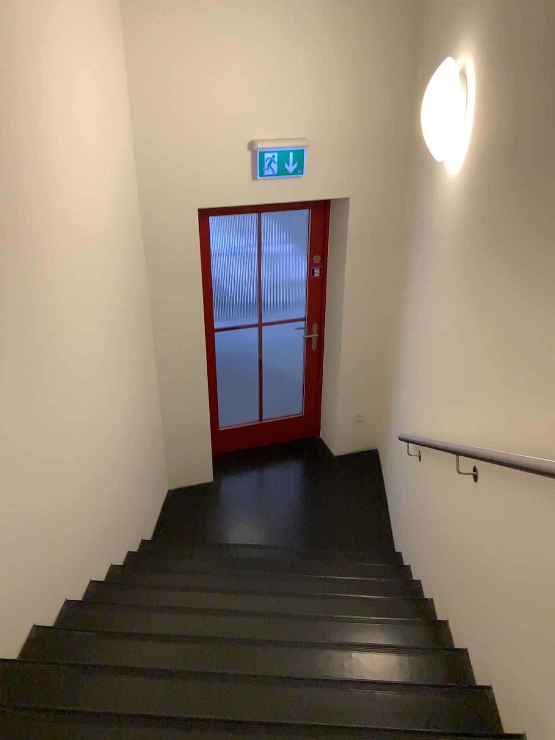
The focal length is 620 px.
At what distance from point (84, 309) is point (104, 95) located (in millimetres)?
1068

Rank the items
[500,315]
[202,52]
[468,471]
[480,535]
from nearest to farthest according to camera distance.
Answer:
1. [500,315]
2. [480,535]
3. [468,471]
4. [202,52]

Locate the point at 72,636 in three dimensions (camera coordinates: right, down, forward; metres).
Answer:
(-0.78, 1.05, 2.35)

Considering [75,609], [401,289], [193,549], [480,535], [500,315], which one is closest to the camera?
[500,315]

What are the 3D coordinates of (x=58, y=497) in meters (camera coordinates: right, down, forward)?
(-0.90, 0.56, 2.53)

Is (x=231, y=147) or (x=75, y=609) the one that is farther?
(x=231, y=147)

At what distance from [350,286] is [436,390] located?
1809mm

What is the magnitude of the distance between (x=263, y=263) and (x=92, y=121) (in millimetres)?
2235

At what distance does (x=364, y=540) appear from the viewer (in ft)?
13.1

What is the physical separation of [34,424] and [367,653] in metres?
1.50

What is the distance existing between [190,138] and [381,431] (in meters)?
2.68

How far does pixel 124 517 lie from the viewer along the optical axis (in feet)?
11.6

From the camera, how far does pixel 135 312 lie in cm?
365

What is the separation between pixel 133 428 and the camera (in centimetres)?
363

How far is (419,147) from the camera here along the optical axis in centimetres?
356

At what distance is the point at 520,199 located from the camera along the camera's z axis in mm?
1817

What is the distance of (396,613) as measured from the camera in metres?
2.78

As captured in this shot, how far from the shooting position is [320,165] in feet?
12.9

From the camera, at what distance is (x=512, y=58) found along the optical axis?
191cm

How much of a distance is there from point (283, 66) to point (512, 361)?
2546 millimetres

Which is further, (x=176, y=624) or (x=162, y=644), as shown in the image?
(x=176, y=624)

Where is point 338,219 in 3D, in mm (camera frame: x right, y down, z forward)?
(440, -1011, 4375)

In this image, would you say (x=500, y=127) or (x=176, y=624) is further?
(x=176, y=624)
